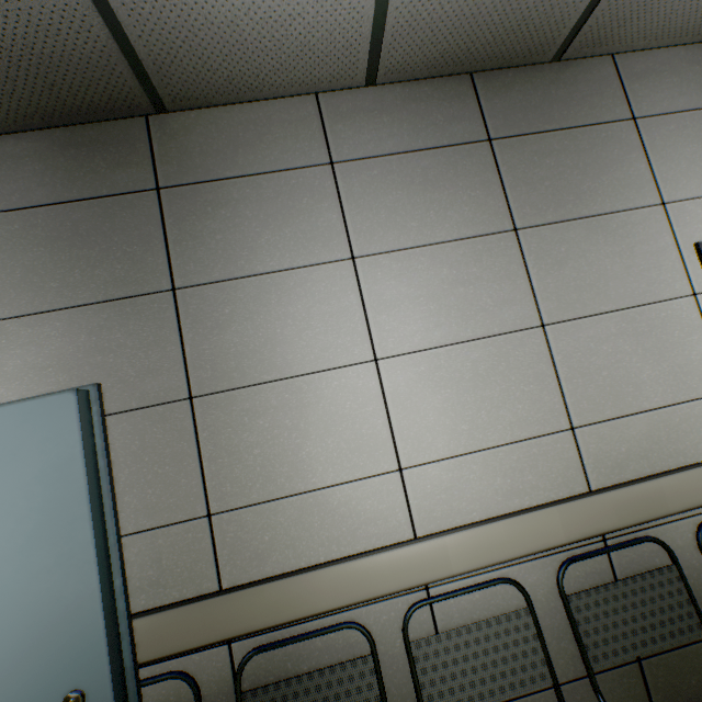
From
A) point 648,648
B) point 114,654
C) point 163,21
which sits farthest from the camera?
point 648,648

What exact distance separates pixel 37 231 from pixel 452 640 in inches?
95.8

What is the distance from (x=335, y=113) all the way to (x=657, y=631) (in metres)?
2.66

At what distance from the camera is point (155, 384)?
149cm

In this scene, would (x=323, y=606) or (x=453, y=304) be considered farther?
(x=453, y=304)

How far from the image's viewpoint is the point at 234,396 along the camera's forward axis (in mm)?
1511

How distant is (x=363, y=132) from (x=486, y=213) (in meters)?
0.72

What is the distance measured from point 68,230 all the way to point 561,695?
9.04ft

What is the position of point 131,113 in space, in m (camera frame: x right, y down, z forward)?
(-1.01, -1.09, 1.61)

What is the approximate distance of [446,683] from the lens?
4.36 ft

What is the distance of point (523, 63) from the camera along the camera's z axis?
181cm

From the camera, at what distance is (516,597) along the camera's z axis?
1.48 m

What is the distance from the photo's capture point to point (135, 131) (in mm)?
1646

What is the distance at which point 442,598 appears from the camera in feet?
4.62

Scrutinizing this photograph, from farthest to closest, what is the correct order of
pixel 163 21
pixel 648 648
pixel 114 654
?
pixel 648 648 → pixel 163 21 → pixel 114 654

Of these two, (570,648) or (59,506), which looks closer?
(59,506)

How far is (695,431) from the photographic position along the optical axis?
1641 millimetres

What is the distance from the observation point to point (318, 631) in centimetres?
136

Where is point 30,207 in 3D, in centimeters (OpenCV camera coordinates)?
(-143, -64, 156)

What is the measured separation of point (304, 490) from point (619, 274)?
5.94 ft

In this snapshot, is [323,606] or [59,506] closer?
[59,506]

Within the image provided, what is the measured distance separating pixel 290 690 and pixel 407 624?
49 cm

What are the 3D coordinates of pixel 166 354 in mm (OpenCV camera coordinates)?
(-798, 17, 1515)
